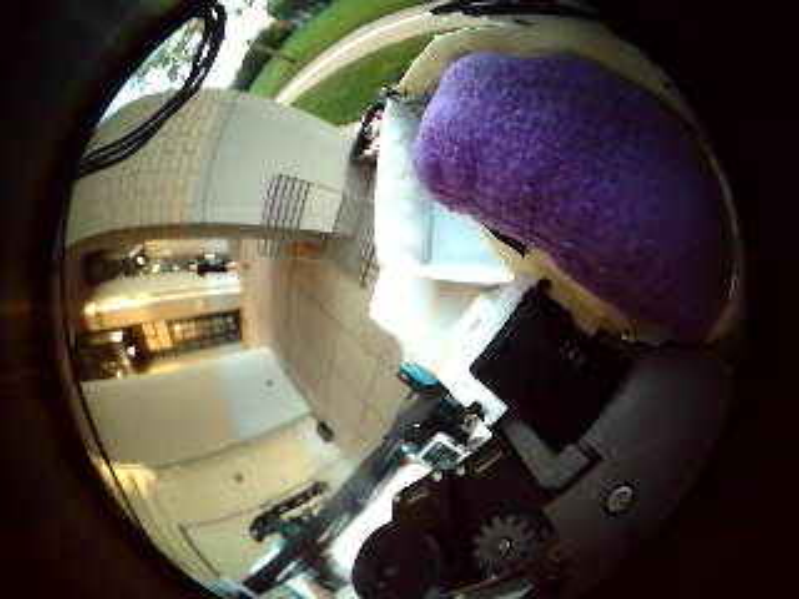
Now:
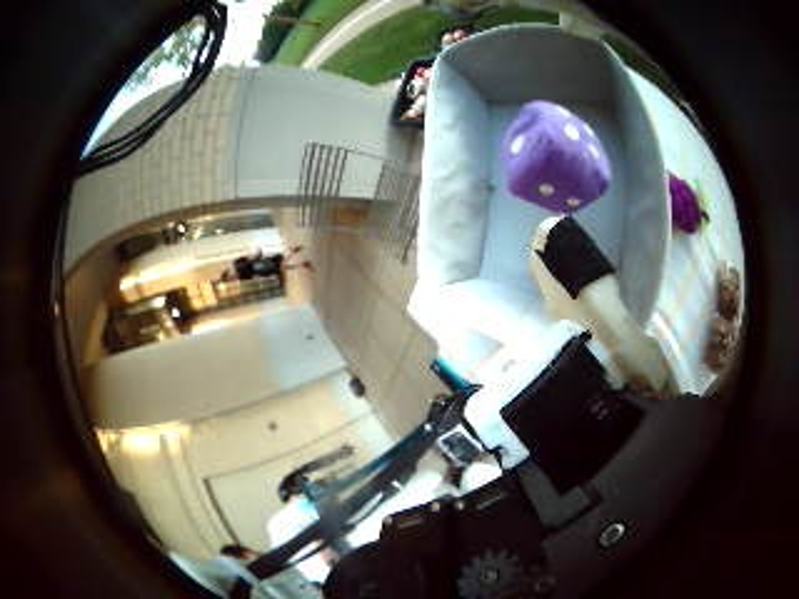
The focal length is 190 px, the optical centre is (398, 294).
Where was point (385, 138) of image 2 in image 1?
[345, 175]
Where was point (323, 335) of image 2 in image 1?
[284, 379]
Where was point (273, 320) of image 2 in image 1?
[232, 364]
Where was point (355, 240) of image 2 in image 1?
[314, 278]
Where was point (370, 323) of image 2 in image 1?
[333, 361]
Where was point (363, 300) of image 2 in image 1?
[324, 338]
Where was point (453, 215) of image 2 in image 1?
[403, 206]
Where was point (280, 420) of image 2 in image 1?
[246, 471]
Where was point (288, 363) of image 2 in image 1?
[248, 410]
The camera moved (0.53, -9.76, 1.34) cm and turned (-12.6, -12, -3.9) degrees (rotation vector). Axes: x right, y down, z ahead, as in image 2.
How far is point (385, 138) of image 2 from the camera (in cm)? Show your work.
Same point in image 1: (345, 175)
Lens distortion: too large to triangulate
Estimated depth ≈ 108.5 cm
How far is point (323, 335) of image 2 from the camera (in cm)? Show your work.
Same point in image 1: (284, 379)
Lens distortion: too large to triangulate
Estimated depth ≈ 362.3 cm
